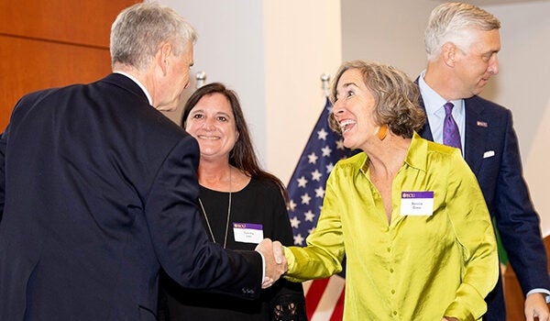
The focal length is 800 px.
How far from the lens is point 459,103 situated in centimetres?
364

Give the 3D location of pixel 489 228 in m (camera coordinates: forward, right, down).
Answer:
(2.96, 0.79, 0.25)

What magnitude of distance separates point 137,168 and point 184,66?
1.60 ft

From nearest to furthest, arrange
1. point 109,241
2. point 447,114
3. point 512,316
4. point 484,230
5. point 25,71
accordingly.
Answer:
point 109,241 → point 484,230 → point 447,114 → point 25,71 → point 512,316

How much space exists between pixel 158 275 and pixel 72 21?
2923 millimetres

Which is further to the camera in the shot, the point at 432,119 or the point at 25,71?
the point at 25,71

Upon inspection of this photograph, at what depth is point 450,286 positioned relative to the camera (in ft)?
9.73

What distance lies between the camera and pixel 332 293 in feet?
18.4

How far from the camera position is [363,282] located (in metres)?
3.04

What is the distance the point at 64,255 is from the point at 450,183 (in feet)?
4.60

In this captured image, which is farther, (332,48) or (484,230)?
(332,48)

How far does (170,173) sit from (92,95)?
14.9 inches

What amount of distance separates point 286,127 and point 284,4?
32.0 inches

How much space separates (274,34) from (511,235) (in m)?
2.26

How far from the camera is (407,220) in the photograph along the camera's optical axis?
296 cm

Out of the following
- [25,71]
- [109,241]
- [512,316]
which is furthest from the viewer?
[512,316]

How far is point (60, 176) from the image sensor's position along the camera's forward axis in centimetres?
242

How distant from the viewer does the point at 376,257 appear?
3008mm

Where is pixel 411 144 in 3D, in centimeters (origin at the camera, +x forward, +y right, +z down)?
(306, 52, -6)

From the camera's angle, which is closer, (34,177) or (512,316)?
(34,177)

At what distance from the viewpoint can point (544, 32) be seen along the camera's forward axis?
29.7ft

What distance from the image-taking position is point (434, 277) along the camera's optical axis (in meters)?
2.96

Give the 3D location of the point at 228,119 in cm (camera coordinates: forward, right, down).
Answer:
(389, -22, -20)
